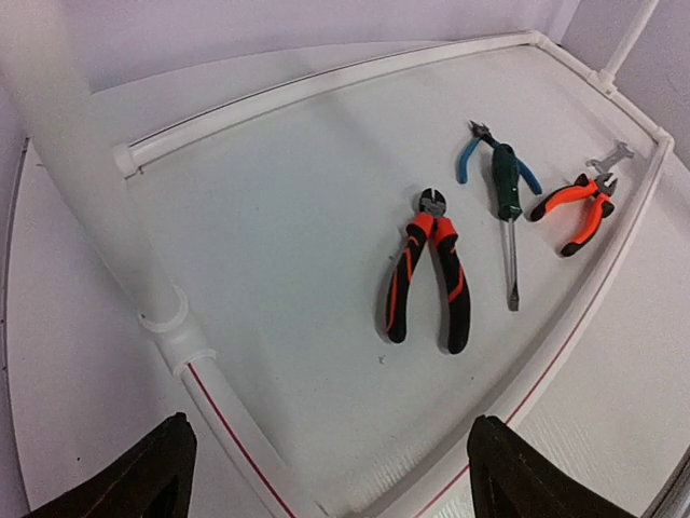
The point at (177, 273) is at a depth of 277 millimetres.
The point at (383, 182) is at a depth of 355 millimetres.
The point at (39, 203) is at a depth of 298 millimetres.
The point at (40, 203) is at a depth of 298 millimetres.
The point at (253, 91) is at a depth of 421 millimetres.
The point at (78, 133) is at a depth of 97 millimetres.
